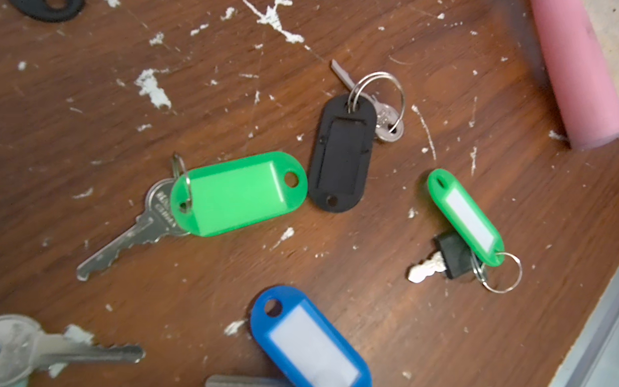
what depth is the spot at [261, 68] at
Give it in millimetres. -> Roughly 142mm.
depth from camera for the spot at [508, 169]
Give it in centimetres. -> The depth is 17.5cm.
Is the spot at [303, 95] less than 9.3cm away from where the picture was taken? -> No.
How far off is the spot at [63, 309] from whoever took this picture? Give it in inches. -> Approximately 4.0in.
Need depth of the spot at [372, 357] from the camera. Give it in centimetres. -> 12.7cm or so.
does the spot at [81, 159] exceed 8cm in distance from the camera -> Yes.
